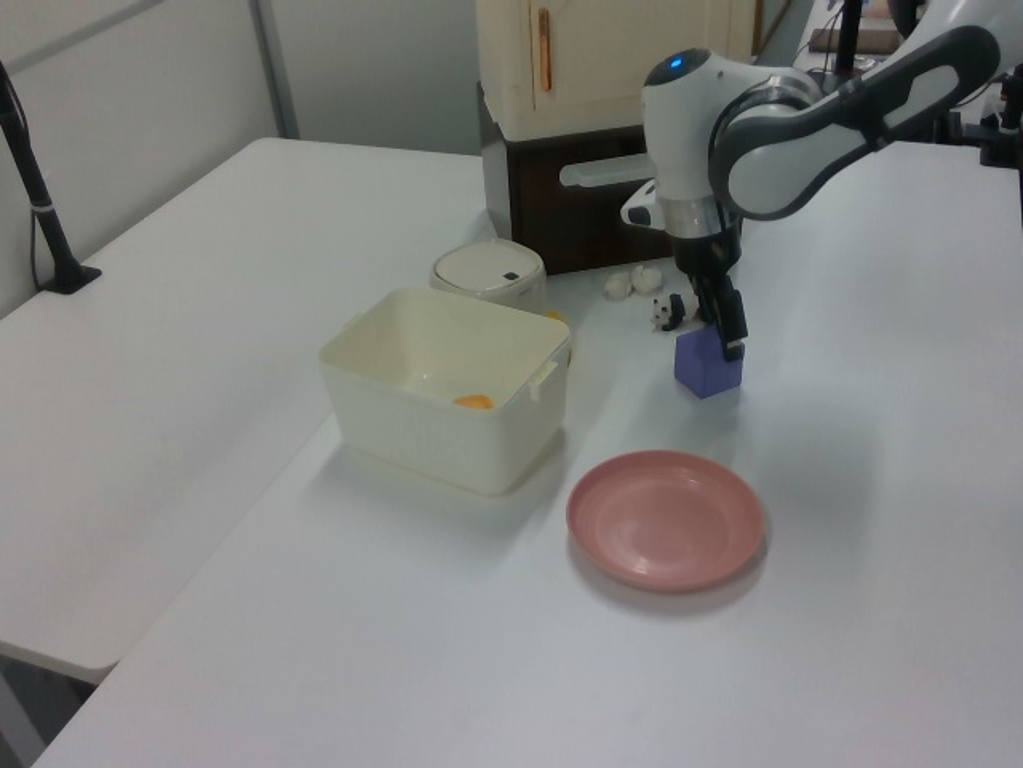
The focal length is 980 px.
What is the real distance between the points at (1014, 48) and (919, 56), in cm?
8.0
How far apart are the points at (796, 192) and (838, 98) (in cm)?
8.9
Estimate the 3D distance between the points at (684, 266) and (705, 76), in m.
0.22
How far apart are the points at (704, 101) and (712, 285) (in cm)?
21.5
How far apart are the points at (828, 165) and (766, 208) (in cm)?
6.6
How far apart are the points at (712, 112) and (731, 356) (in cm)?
28.9
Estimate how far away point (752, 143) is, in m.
0.88
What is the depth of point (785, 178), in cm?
88.4
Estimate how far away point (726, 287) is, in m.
1.09
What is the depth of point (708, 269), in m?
1.08
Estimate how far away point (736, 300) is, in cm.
106.5
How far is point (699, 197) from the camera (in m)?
1.01
